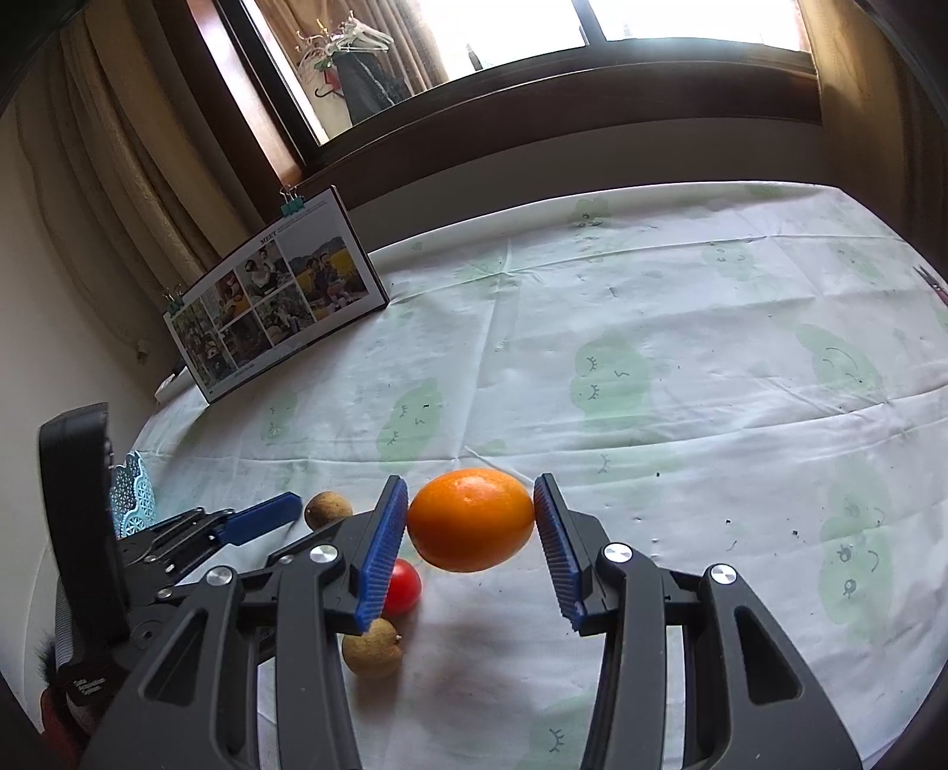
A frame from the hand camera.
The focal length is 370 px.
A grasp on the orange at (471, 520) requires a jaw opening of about 4 centimeters.
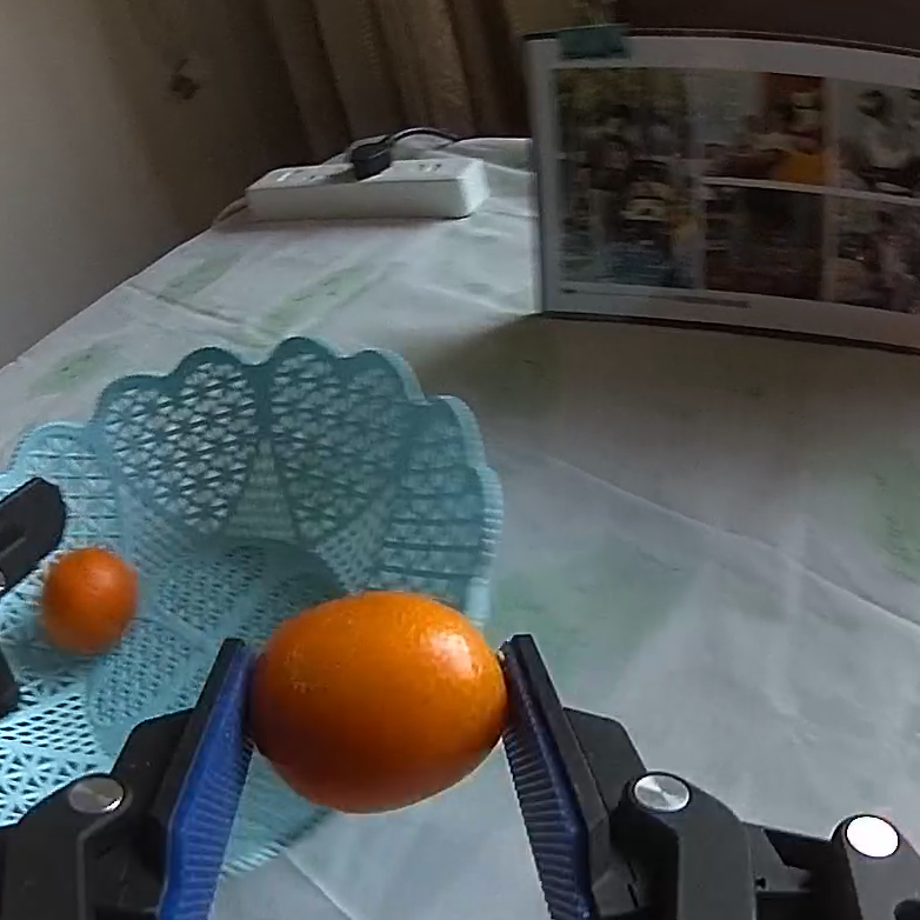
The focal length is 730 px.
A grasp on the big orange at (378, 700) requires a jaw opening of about 4 centimeters.
